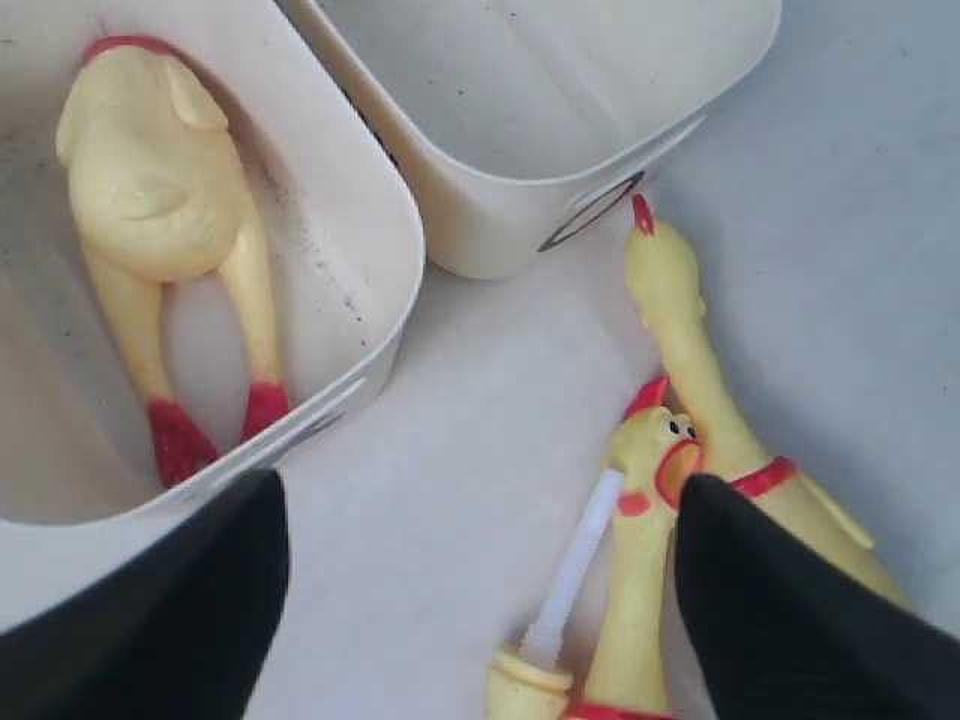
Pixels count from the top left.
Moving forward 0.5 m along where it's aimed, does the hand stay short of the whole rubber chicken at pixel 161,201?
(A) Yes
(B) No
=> B
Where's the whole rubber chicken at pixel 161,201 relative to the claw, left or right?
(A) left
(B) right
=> A
